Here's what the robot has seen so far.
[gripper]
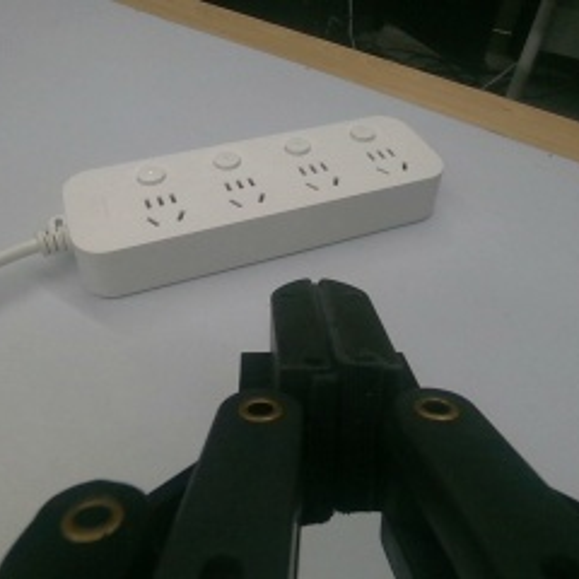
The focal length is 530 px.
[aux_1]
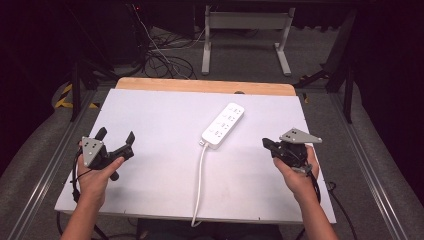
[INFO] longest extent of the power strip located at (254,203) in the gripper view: 20.3 cm
